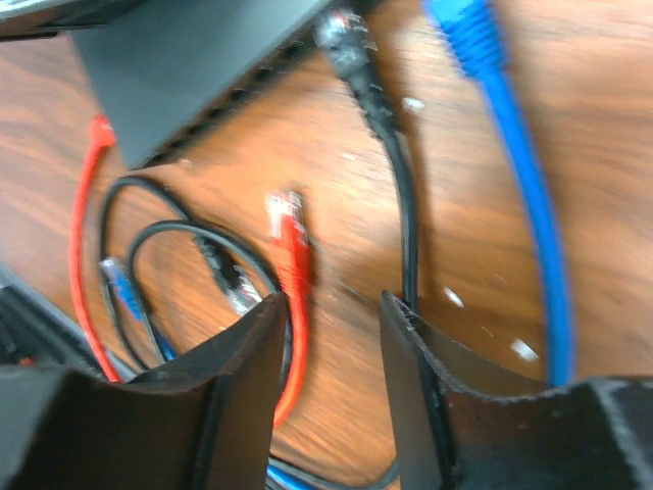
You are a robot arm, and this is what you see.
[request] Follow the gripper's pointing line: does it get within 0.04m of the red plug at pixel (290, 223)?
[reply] yep
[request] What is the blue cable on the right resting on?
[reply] The blue cable is resting on a brown wood-grain surface.
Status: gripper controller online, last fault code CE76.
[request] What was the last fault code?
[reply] CE76.
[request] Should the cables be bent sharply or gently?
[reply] Gently.
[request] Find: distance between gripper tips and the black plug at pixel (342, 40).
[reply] about 0.086m
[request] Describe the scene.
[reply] Several red, black and blue cables with plugs lie on a brown wood-grain surface. A dark grey box-shaped object is at the upper left. Two dark gripper fingers reach in from the bottom.
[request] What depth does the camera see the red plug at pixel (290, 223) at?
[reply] about 0.161m
